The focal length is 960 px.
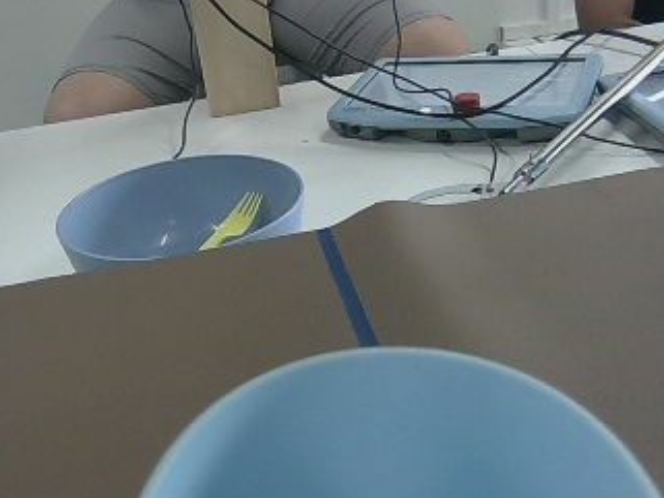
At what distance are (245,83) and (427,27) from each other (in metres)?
0.315

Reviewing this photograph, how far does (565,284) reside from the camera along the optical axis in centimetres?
57.2

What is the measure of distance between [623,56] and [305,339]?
0.813 metres

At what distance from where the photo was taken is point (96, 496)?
0.452 m

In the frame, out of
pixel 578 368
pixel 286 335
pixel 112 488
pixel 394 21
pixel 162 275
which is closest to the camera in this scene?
pixel 112 488

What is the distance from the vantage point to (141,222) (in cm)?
82.4

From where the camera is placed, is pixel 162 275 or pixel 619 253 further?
pixel 162 275

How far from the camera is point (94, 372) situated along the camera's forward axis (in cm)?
54.5

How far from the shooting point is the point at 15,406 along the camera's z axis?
0.525 m

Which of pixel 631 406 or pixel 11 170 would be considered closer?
pixel 631 406

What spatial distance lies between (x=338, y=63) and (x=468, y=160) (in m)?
0.507

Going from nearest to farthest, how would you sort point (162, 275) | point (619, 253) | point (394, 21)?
point (619, 253), point (162, 275), point (394, 21)

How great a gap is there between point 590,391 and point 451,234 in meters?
0.189

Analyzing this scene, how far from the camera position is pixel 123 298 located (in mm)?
619

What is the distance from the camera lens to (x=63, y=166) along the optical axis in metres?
1.142

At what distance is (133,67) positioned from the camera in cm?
139.1

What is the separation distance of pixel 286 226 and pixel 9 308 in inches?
8.12

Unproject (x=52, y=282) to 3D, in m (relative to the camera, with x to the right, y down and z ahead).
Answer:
(-0.189, 0.022, 0.651)

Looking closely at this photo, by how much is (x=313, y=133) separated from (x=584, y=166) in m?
0.334

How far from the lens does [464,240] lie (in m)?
0.634

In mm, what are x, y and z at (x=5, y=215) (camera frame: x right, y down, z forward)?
(-350, -36, 1028)

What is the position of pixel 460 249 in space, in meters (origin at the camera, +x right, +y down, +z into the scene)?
(0.083, 0.000, 0.626)

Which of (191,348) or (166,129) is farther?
(166,129)
